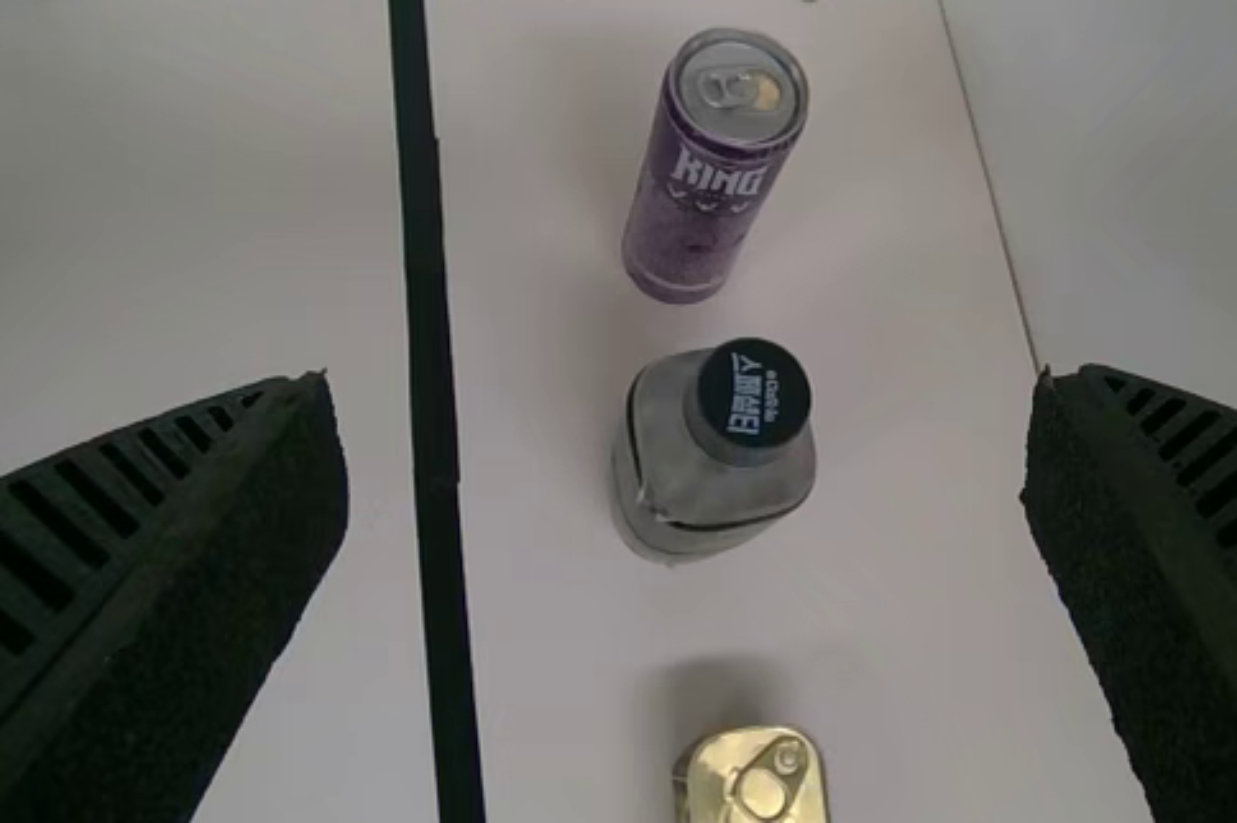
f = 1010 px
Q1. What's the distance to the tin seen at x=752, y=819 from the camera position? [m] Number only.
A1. 0.390

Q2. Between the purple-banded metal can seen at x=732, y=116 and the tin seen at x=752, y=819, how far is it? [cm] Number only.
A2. 27.1

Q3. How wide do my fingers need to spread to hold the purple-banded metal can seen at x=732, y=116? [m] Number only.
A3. 0.053

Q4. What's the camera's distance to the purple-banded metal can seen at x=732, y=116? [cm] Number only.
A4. 37.8

